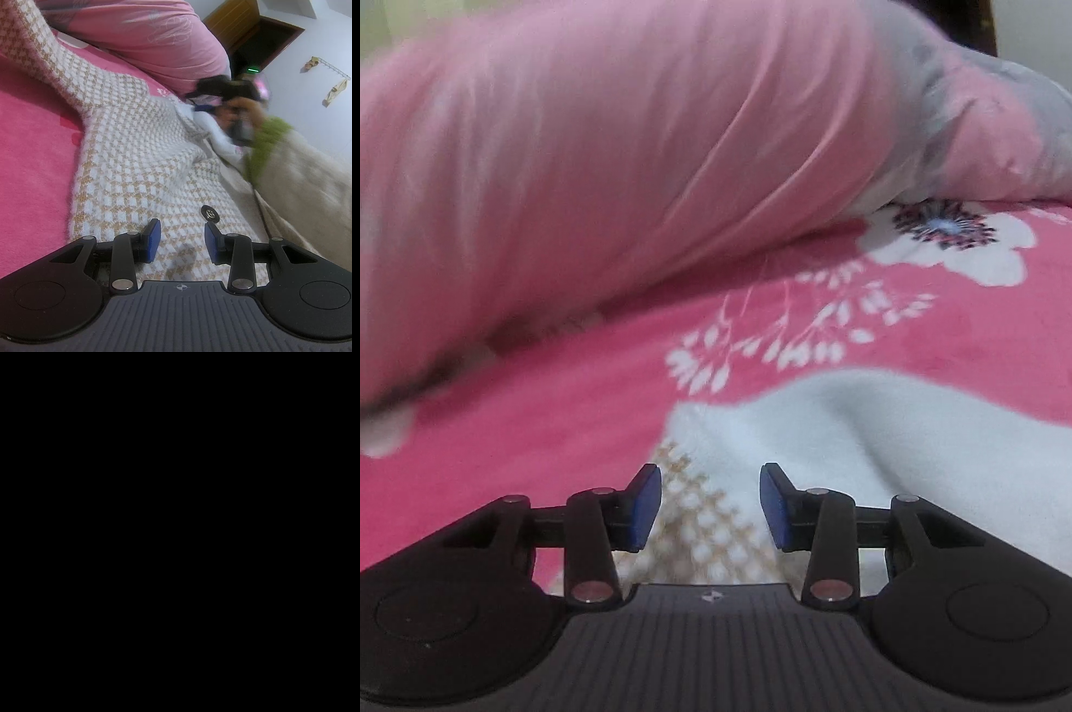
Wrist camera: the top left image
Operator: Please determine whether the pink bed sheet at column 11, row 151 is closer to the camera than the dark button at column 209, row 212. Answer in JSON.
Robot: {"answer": true}
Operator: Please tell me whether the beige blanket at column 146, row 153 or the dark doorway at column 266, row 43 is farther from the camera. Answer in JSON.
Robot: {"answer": "dark doorway"}
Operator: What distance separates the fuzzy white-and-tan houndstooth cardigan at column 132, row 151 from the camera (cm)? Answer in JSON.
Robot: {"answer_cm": 22.8}
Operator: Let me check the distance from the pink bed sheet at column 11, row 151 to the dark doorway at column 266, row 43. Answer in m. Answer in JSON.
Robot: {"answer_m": 2.746}
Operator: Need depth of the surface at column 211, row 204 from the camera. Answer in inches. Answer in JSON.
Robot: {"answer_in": 10.7}
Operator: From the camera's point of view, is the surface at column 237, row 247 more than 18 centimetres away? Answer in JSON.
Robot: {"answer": false}
